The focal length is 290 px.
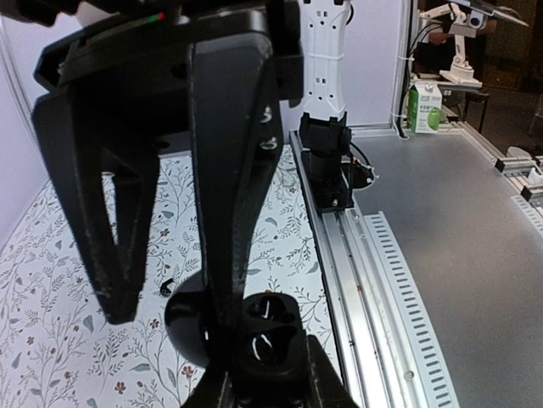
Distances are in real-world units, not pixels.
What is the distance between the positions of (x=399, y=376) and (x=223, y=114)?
1.151ft

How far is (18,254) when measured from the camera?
0.47 metres

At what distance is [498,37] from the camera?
2791 mm

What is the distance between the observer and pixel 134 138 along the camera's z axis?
0.358 ft

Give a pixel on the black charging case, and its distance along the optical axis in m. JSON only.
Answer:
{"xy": [270, 327], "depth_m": 0.082}

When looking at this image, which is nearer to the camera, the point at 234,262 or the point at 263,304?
the point at 234,262

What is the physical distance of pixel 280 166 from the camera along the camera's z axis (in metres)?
0.62

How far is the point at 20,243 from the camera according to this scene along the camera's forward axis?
492 mm

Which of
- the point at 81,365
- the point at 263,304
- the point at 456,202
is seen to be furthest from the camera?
the point at 456,202

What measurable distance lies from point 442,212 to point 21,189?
3.333 feet

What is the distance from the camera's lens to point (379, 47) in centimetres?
59.8

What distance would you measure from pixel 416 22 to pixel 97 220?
0.74 metres

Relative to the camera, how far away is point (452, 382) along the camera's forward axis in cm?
25.5

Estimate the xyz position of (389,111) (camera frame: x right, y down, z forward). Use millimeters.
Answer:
(323, -237, 709)

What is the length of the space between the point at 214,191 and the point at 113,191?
2.101 ft

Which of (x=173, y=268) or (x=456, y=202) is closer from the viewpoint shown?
(x=173, y=268)

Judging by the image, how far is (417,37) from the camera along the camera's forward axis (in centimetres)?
55.8

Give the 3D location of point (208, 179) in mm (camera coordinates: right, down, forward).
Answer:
(-15, -5, 70)
